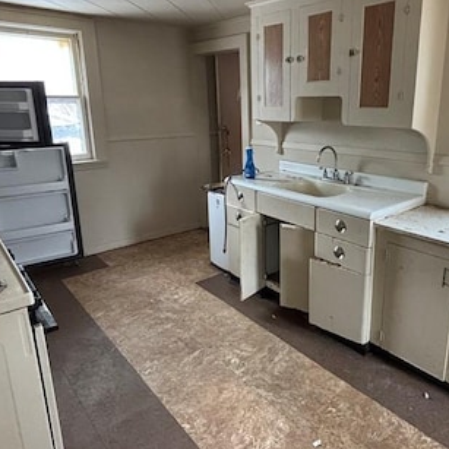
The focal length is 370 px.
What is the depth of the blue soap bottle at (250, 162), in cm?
312.1
